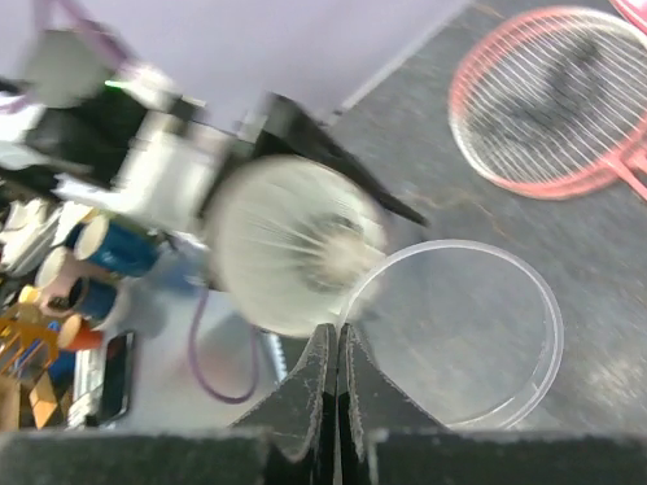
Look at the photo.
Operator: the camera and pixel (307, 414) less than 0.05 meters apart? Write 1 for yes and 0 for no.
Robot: 0
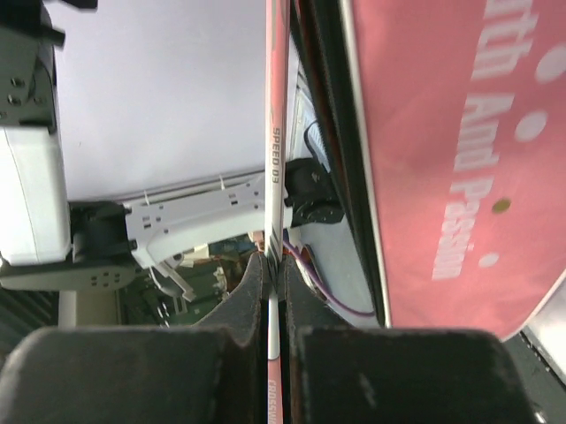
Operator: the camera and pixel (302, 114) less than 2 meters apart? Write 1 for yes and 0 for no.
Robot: 1
